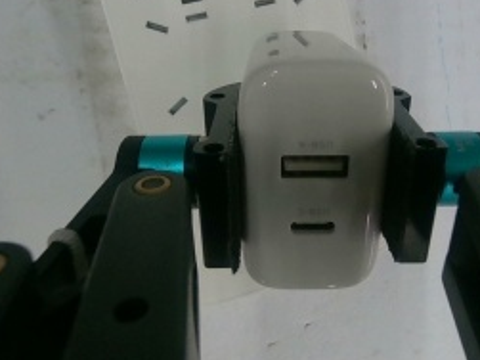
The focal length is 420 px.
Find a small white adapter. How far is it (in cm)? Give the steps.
Location: (316, 94)
Endpoints: (245, 159), (385, 159)
Span in the image = 385 − 245 = 140 px
Actual span ≈ 2.5 cm
Depth = focal length × actual span / span in the image = 420 × 2.5 / 140 = 7.5 cm
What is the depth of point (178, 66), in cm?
14.8
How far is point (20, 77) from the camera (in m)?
0.167
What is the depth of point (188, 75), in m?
0.149
